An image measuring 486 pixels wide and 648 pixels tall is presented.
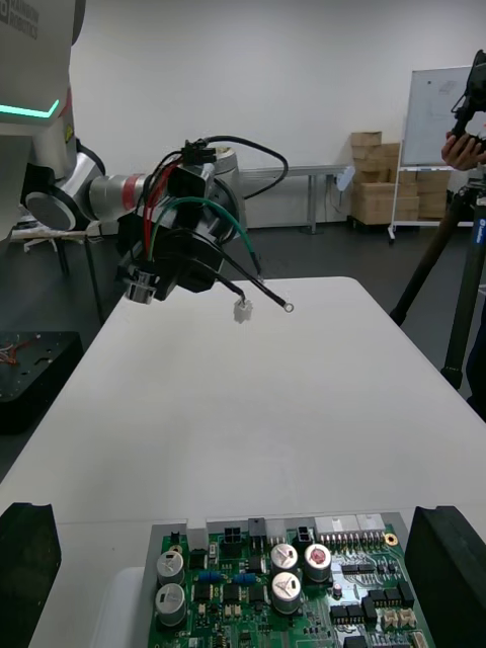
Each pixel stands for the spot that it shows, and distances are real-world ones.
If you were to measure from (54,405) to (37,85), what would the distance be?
547 millimetres

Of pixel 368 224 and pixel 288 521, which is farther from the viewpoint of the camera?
pixel 368 224

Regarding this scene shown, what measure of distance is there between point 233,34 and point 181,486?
4.840 metres

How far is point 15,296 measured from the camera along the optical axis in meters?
3.317

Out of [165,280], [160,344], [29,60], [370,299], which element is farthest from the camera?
[370,299]

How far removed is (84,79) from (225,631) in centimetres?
510.2

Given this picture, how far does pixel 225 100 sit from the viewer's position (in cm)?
432.3

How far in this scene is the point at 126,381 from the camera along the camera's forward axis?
760 mm

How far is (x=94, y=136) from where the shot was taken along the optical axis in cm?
437.9

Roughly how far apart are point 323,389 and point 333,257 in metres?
3.582

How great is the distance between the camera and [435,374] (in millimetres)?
739

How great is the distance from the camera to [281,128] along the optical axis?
14.657 ft

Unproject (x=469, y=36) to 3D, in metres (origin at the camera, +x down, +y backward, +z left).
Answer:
(-3.112, -4.252, -2.501)

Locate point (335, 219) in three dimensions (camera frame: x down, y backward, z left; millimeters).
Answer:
(-1393, -5225, -1290)

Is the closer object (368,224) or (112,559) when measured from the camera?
(112,559)

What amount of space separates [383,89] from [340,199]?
1.285 meters

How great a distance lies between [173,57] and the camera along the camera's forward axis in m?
4.148

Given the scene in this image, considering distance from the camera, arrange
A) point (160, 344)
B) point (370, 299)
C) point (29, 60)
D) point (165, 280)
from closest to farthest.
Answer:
point (29, 60) → point (165, 280) → point (160, 344) → point (370, 299)

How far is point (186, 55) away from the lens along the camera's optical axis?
414.7 centimetres

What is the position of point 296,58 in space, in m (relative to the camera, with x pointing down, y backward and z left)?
(-2.859, -4.216, -0.628)

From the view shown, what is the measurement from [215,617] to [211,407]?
0.431 m

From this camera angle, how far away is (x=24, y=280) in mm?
3682

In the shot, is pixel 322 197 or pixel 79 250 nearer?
pixel 79 250
